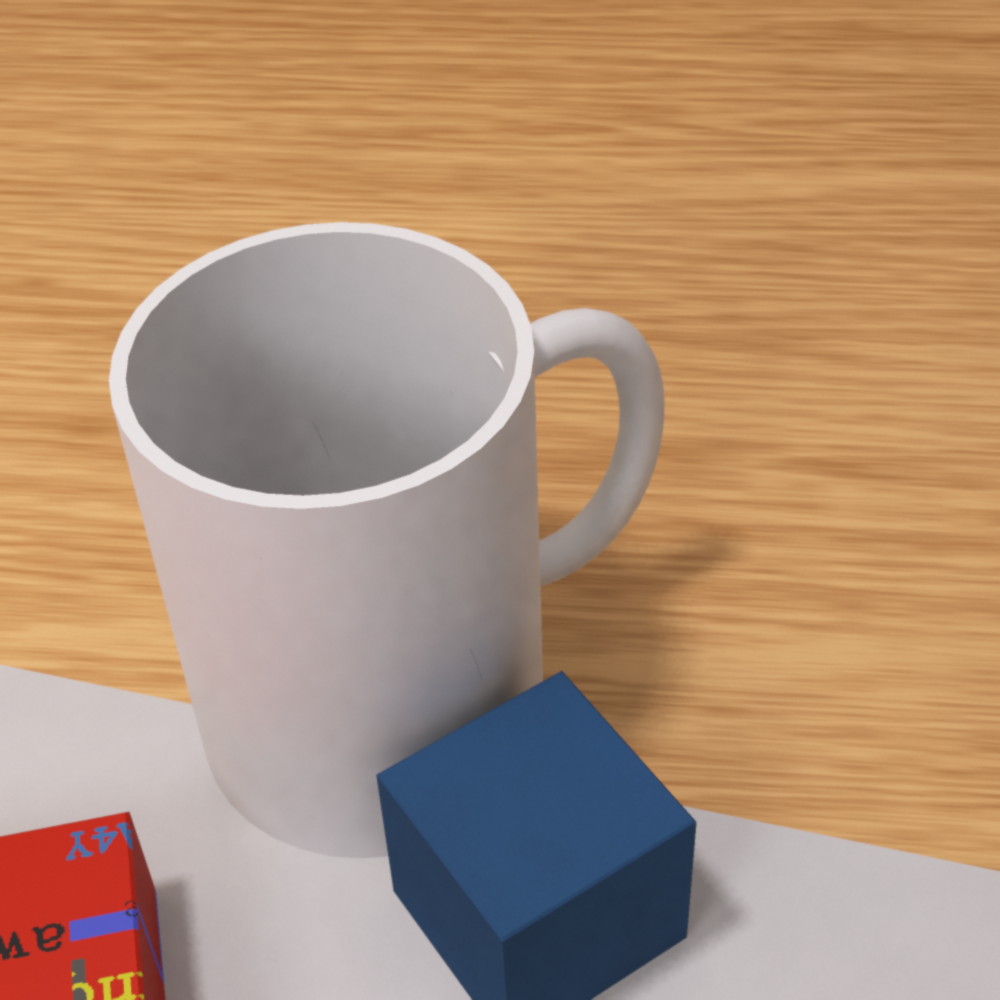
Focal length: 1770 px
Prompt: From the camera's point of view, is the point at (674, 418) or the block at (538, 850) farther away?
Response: The point at (674, 418).

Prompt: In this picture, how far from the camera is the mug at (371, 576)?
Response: Approx. 31.6 centimeters.

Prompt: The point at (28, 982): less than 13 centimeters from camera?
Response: No.

